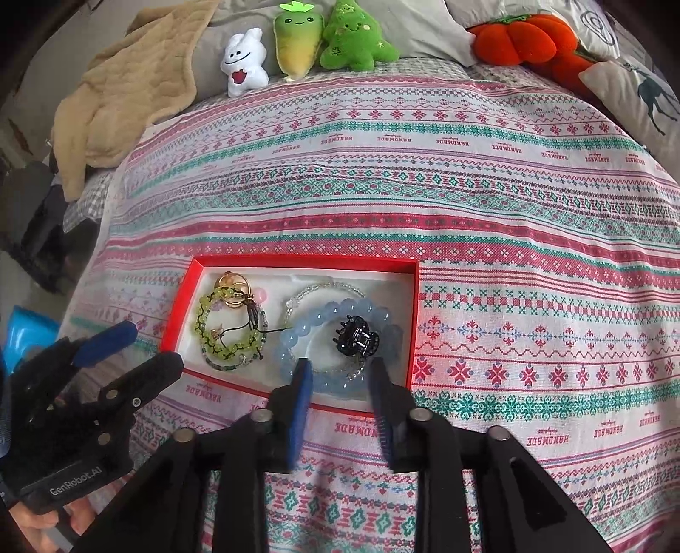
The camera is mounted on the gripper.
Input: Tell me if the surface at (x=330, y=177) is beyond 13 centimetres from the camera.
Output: yep
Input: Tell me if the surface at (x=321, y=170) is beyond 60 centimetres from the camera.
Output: nope
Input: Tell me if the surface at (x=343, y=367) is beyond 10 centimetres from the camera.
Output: yep
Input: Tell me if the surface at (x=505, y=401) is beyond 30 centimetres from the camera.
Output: nope
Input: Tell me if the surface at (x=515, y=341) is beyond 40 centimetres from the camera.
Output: nope
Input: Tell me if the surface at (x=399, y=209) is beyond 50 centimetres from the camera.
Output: nope
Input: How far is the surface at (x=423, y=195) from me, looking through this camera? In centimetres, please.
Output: 22.2 centimetres
